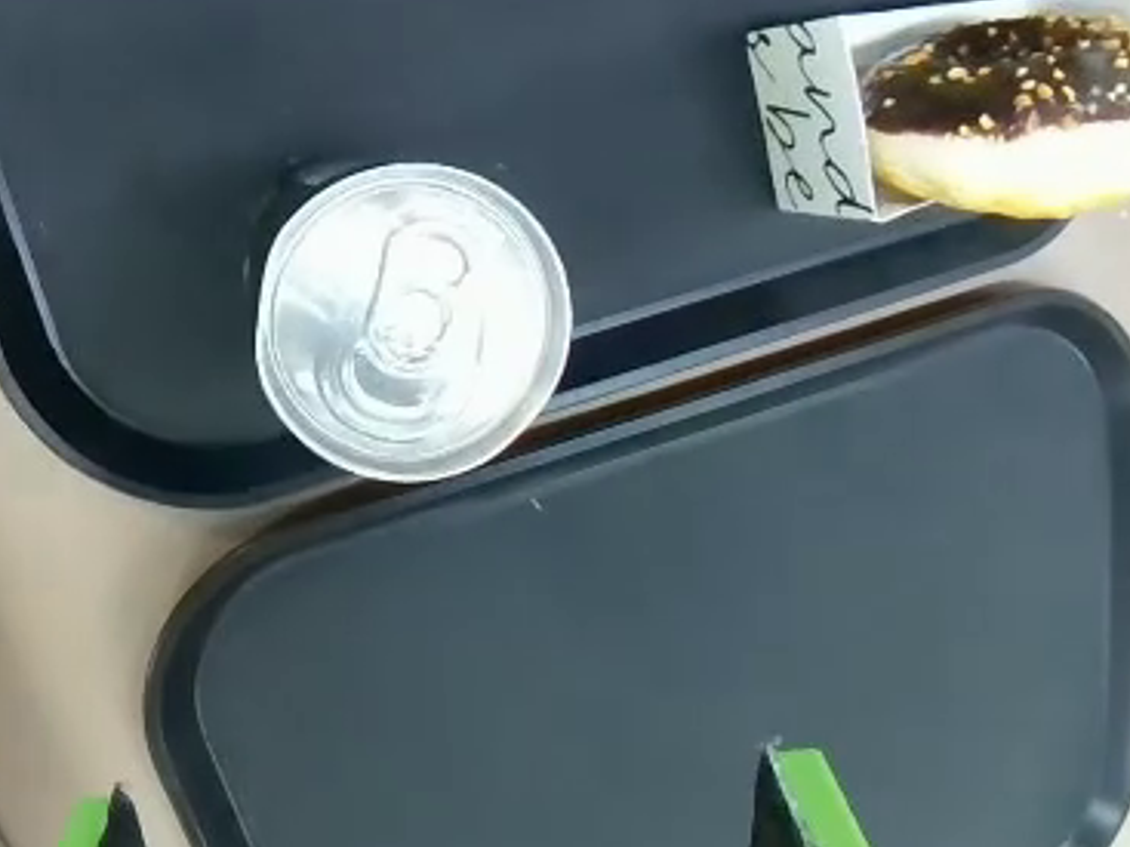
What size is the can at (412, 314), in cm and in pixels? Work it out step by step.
Actual size ~ 5.1 cm
Opposite edges: (412, 164), (412, 482)
Apparent size = 482 - 164 = 318 px
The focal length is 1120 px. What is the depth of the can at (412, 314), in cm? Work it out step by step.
Depth = focal length * actual size / apparent size = 1120 * 5.1 / 318 = 18.0 cm
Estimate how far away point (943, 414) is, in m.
0.322
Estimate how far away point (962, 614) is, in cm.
34.5
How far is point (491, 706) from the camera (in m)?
0.327
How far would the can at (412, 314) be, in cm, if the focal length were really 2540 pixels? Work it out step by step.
Depth = focal length * actual size / apparent size = 2540 * 5.1 / 318 = 40.7 cm
